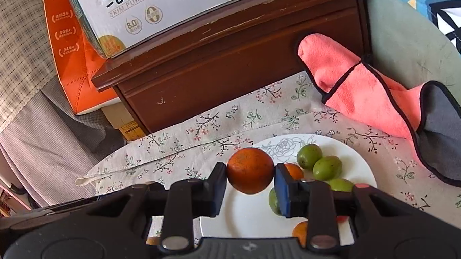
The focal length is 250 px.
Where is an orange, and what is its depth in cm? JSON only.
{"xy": [249, 168], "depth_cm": 13.0}
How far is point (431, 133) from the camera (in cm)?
26.2
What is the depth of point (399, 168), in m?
0.262
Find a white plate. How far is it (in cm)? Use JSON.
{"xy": [245, 215], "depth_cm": 27.7}
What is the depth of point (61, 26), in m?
0.446
